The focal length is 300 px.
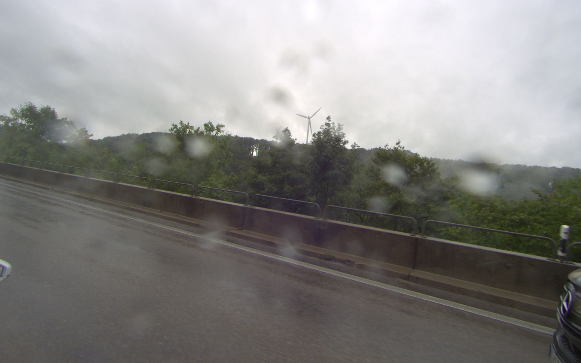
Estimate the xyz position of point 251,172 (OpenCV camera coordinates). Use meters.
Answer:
(-2.58, -1.04, 18.93)

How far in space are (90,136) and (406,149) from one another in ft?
143

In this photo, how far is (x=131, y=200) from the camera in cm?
1216

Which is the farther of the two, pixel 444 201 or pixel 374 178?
pixel 374 178

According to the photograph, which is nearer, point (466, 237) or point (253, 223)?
point (253, 223)

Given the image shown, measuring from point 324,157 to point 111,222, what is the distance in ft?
26.9

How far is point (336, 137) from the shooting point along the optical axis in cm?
1417

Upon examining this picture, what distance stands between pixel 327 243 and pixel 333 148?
599 cm

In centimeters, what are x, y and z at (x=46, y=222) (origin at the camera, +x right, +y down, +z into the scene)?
(-582, 74, 708)

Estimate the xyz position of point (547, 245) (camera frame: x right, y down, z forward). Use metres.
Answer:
(7.99, 1.67, 9.31)

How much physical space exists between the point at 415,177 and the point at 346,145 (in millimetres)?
5592

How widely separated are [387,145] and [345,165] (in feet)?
15.2

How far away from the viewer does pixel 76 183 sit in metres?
14.5

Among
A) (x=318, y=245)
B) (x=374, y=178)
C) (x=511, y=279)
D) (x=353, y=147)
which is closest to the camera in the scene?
(x=511, y=279)

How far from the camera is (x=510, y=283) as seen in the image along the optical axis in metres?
5.77

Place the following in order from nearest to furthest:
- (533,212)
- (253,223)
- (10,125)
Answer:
(253,223), (533,212), (10,125)

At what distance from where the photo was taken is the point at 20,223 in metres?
6.65

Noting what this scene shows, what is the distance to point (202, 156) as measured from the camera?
18.9 meters

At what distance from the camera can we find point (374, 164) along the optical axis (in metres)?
17.4

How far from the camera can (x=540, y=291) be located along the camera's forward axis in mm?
5570

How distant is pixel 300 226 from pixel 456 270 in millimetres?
3827

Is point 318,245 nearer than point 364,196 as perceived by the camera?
Yes

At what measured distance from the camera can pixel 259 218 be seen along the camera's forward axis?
29.2ft
